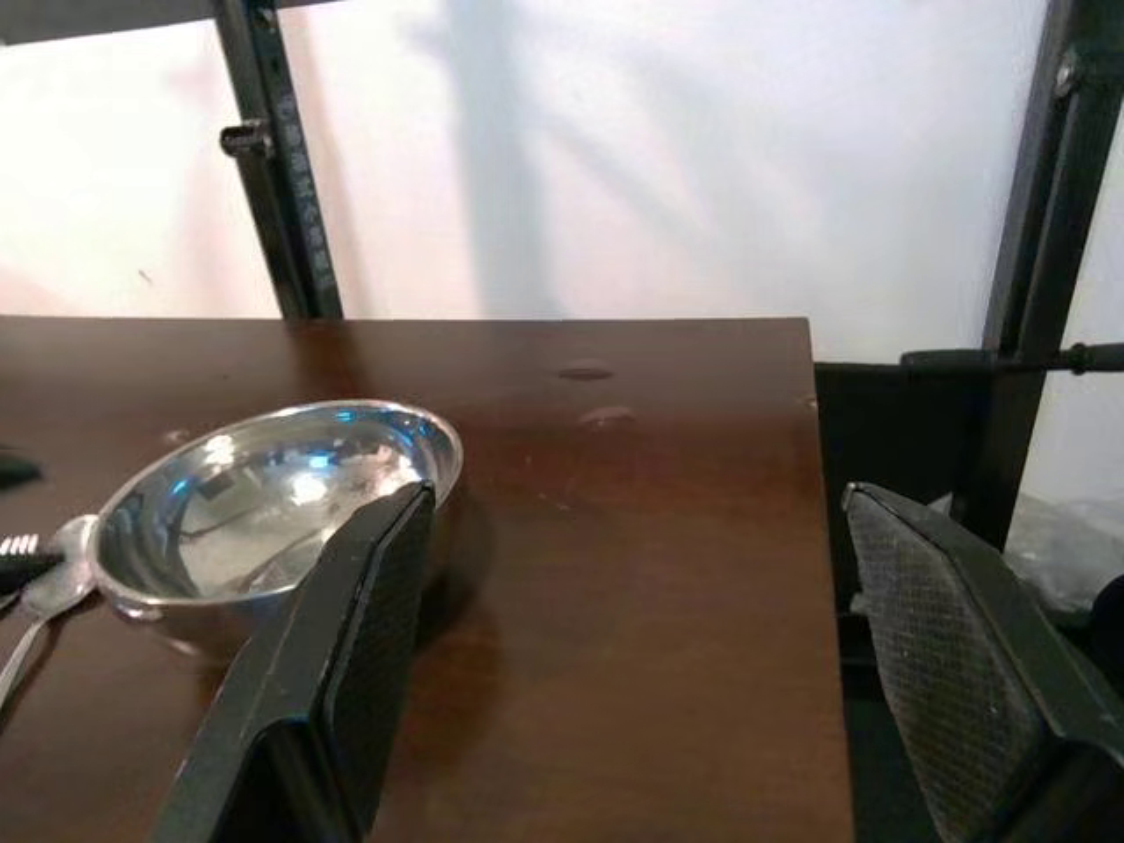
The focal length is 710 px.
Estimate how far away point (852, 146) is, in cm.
73.7
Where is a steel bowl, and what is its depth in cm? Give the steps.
Pixel: (201, 545)
Opposite edges: (118, 610), (416, 408)
Size in the image = √((416 - 118)² + (610 - 408)²) = 360 px
Physical size ≈ 15.0 cm
Depth = focal length · physical size / size in the image = 710 · 15.0 / 360 = 29.6 cm
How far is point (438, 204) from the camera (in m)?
0.87
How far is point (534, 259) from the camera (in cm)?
87.4
